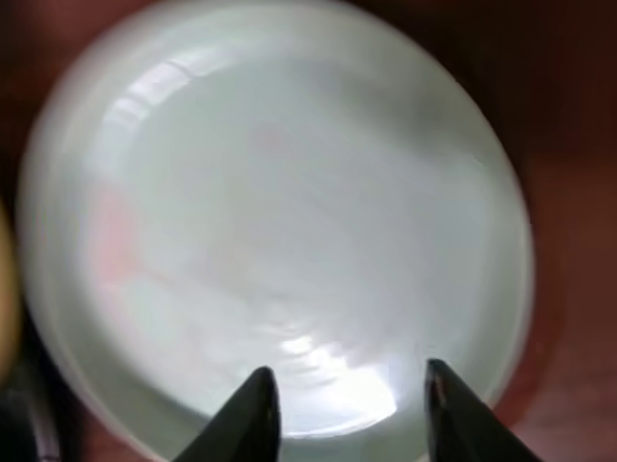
Prompt: Check: the surface at 474,230 nearer than 0.3m to camera?
Response: yes

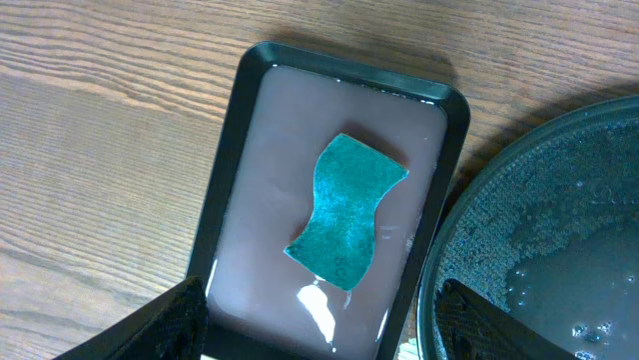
Prompt: Check: the surface at 563,20 nearer than 0.42m to camera?
Response: yes

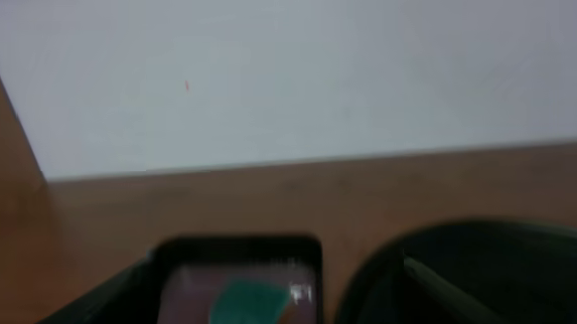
Prompt: Check: the surface at 299,170 nearer than 1m to camera?
Response: yes

